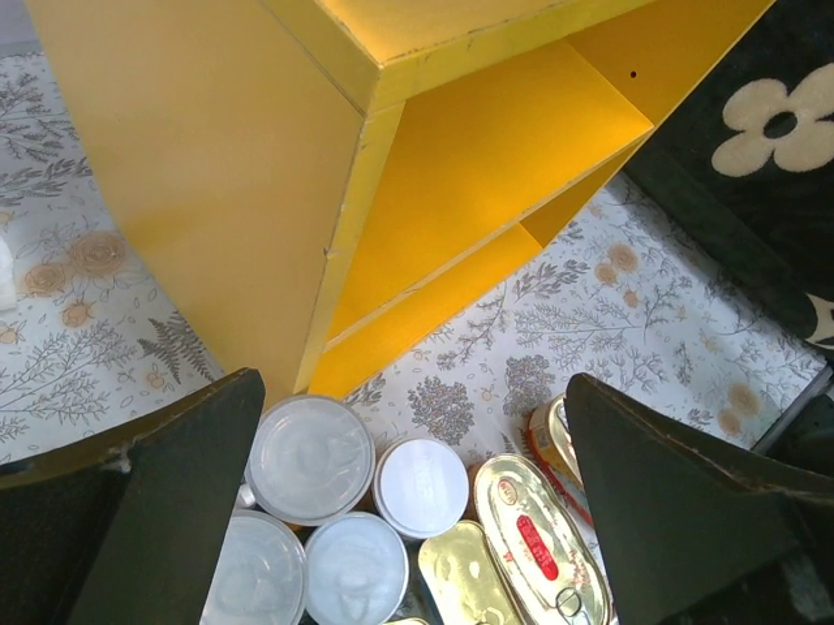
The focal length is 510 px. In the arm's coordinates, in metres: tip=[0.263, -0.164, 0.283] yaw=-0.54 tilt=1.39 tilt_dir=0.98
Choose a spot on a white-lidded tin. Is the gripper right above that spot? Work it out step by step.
White-lidded tin: at (310, 462)
Where the gripper would land: (336, 474)
Offset right in the image ≈ -0.014 m
Offset up in the image ≈ 0.006 m
Image right, in the arm's axes = (cos(yaw), sin(yaw)) = (cos(-0.54), sin(-0.54)) = (0.858, -0.514)
Image up, in the arm's axes = (-sin(yaw), cos(yaw)) = (0.514, 0.858)
Move = offset right · image right + offset up · image up = -0.014 · (0.858, -0.514) + 0.006 · (0.514, 0.858) = (-0.009, 0.012) m
Target = tip + move = (0.263, -0.164) + (-0.009, 0.012) = (0.254, -0.152) m
Distance to move = √((-0.009)² + 0.012²) = 0.015 m
Lined up (within 0.02 m)? 0.015 < 0.02, so yes
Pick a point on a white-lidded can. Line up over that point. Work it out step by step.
White-lidded can: at (421, 482)
Where the gripper would land: (336, 474)
Offset right in the image ≈ 0.066 m
Offset up in the image ≈ 0.012 m
Image right, in the arm's axes = (cos(yaw), sin(yaw)) = (cos(-0.54), sin(-0.54)) = (0.858, -0.514)
Image up, in the arm's axes = (-sin(yaw), cos(yaw)) = (0.514, 0.858)
Move = offset right · image right + offset up · image up = 0.066 · (0.858, -0.514) + 0.012 · (0.514, 0.858) = (0.063, -0.024) m
Target = tip + move = (0.263, -0.164) + (0.063, -0.024) = (0.326, -0.188) m
Distance to move = √(0.063² + (-0.024)²) = 0.067 m
Lined up to begin with (within 0.02 m)? 0.067 ≥ 0.02, so no
